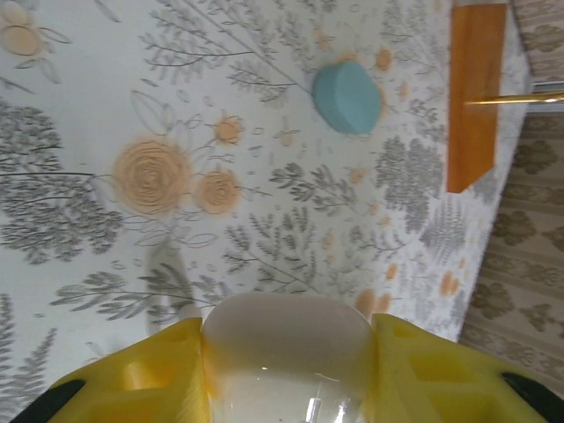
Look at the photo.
Q: How far apart, point to point, are the light blue disc at x=346, y=96 and the white charging case at x=286, y=352 in meters? Tell me briefly.
A: Estimated: 0.205 m.
Q: Please report the distance between the lens and the white charging case at x=286, y=352. Measure in meters. Tell me briefly.
A: That's 0.076 m.
Q: Camera distance of the light blue disc at x=346, y=96 in meters? Tell me briefly.
A: 0.241 m, roughly.
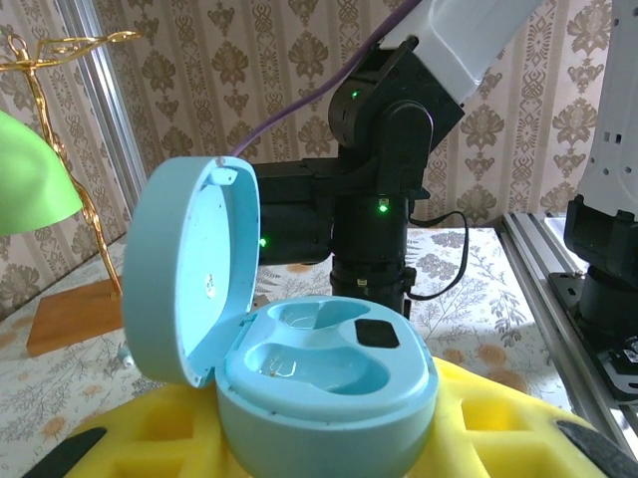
Q: How far apart, point to point, are the point at x=324, y=358 and the open charging case at x=329, y=373 in meters? Tell me briefly.
A: Estimated: 0.003 m.
Q: Please report the distance between the lens and the open charging case at x=329, y=373. Measure in meters. Tell me briefly.
A: That's 0.068 m.
Q: Camera distance of the point at x=324, y=358 in meters? Tell me briefly.
A: 0.071 m, roughly.
